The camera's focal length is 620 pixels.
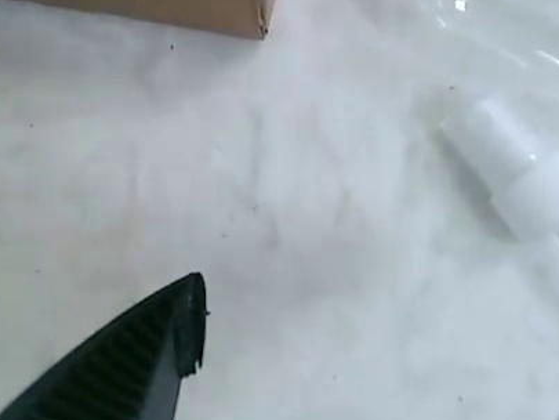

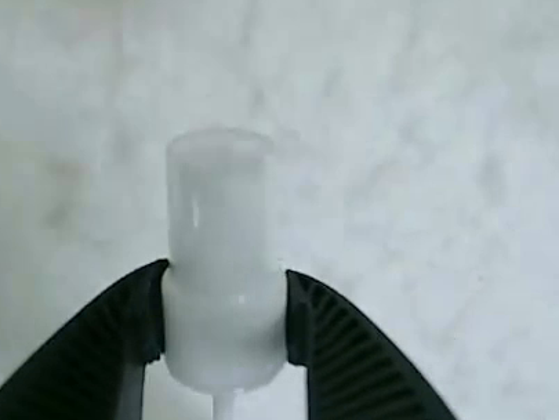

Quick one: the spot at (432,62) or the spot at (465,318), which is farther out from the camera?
It's the spot at (465,318).

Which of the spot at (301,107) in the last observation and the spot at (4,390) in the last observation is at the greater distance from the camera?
My answer is the spot at (301,107) in the last observation.

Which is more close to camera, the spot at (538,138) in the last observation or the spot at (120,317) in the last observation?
I'd say the spot at (120,317) in the last observation.

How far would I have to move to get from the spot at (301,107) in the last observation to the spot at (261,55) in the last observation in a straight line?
It's about 1.9cm.

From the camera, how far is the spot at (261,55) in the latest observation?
The camera is 17.6cm from the spot at (261,55) in the latest observation.

